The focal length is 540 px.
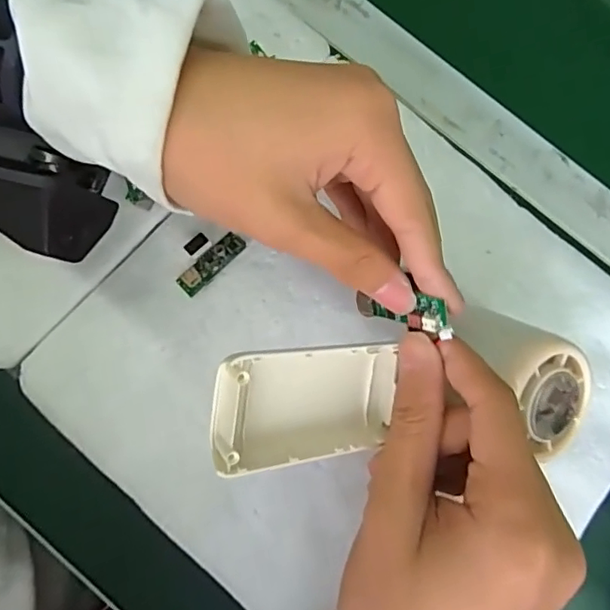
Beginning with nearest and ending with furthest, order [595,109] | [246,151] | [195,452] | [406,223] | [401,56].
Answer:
1. [246,151]
2. [406,223]
3. [195,452]
4. [401,56]
5. [595,109]

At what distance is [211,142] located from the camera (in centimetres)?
16.7

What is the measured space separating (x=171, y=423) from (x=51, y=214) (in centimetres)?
12.7

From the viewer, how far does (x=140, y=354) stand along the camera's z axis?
0.959 ft

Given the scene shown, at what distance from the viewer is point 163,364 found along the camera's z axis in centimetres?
29.2

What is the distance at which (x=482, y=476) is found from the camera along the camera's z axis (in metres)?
0.188

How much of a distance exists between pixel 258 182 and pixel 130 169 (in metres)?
0.043

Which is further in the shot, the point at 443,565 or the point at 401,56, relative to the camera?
the point at 401,56

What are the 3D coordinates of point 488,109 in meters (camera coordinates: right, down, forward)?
(0.116, -0.124, 0.318)

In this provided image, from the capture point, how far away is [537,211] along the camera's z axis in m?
0.315

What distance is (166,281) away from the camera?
0.294 meters

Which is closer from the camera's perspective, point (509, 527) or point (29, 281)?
point (509, 527)

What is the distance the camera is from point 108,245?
11.61 inches

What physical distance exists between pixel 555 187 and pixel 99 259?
0.267 metres

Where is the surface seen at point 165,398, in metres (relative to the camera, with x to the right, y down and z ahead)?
(-0.068, 0.043, 0.291)

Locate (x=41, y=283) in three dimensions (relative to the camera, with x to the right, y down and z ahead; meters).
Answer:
(-0.133, -0.014, 0.290)

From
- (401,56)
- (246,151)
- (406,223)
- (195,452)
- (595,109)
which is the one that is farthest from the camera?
(595,109)

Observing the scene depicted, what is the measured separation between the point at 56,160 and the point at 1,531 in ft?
0.818

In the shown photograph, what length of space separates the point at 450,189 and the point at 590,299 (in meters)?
0.102

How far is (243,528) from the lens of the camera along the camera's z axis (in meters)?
0.289

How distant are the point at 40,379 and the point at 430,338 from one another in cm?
19.6

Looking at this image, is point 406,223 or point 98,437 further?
point 98,437

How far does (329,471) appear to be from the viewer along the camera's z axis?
290mm
